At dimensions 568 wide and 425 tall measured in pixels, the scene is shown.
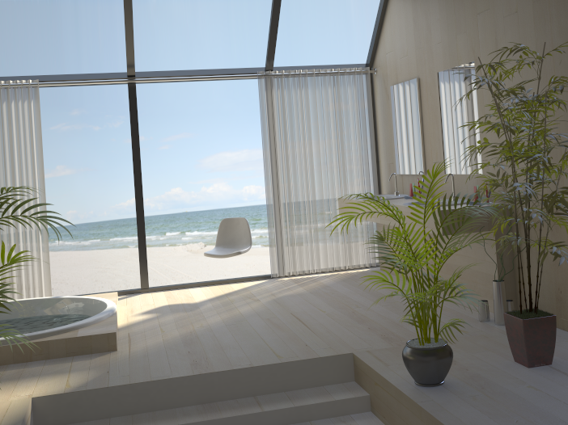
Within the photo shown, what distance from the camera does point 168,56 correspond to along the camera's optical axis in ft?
55.9

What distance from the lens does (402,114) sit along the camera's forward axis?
6718 millimetres

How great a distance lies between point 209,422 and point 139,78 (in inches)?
153

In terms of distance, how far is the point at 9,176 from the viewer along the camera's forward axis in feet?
21.9

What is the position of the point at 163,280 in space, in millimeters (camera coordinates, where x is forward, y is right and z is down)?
(17365, -2858, 1610)

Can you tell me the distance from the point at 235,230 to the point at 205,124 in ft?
35.1

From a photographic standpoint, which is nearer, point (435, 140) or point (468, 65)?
point (468, 65)

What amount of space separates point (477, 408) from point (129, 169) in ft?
47.7

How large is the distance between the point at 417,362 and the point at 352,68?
4412 mm

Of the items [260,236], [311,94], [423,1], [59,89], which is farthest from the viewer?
[260,236]

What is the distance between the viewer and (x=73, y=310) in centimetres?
619

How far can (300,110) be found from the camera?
23.8 ft

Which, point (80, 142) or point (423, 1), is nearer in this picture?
point (423, 1)

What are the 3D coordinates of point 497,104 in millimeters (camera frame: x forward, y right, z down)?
(3690, 1116, -564)

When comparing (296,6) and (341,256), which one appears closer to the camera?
(341,256)

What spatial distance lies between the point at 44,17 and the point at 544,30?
14216 millimetres

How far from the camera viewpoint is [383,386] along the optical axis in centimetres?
392

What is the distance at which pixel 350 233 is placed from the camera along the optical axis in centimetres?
738

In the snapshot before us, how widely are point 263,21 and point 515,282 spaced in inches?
525

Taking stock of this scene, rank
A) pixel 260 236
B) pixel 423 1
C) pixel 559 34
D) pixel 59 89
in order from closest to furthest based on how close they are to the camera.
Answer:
pixel 559 34 → pixel 423 1 → pixel 59 89 → pixel 260 236

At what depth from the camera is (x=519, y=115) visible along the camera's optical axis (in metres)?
3.63

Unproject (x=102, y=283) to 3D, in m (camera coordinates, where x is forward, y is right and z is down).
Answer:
(16.99, -4.22, 1.63)

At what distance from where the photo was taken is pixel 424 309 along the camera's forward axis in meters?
3.45
